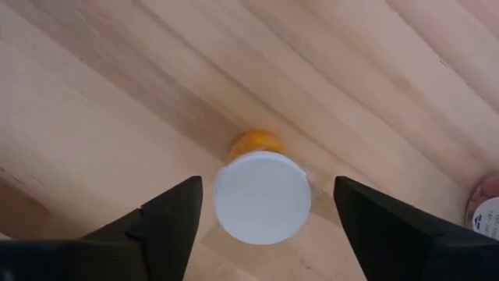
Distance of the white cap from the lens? 11.8 centimeters
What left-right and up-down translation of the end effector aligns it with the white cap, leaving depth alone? Left 0.4 centimeters; down 1.0 centimeters
